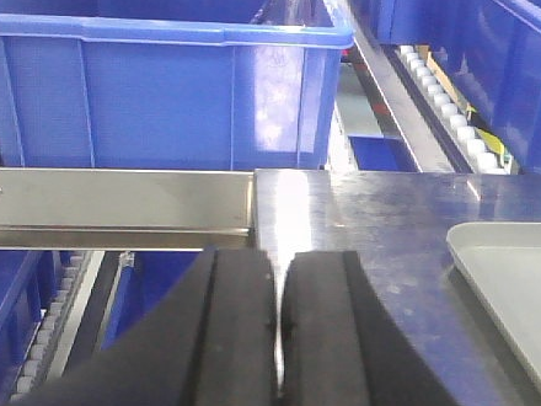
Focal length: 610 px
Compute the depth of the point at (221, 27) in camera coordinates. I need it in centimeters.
51.7 cm or so.

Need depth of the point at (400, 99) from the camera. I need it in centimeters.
Roughly 78.1 cm from the viewpoint.

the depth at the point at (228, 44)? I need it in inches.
Depth: 20.5 in.

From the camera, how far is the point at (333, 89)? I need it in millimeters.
575 mm from the camera.

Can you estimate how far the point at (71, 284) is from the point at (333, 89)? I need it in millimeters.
~1015 mm

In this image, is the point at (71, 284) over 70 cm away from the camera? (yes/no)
Yes.

